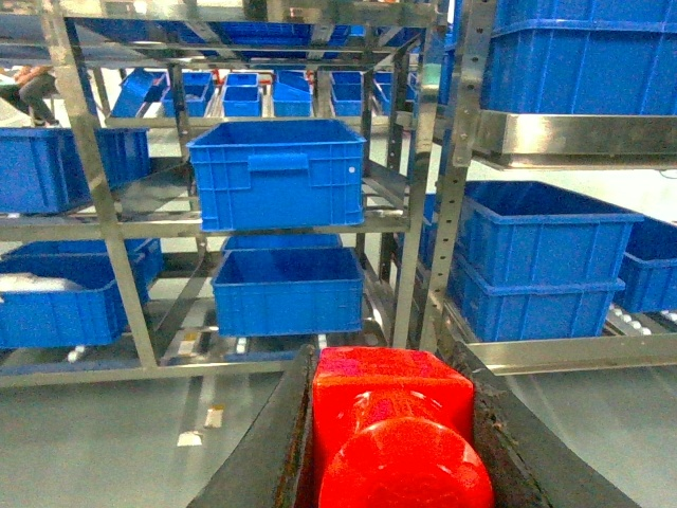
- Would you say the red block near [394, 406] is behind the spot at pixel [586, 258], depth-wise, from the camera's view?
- no
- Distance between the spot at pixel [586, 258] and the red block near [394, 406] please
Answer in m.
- 1.082m
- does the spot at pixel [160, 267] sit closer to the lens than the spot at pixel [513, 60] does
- no
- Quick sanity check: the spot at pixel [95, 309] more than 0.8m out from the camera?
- yes
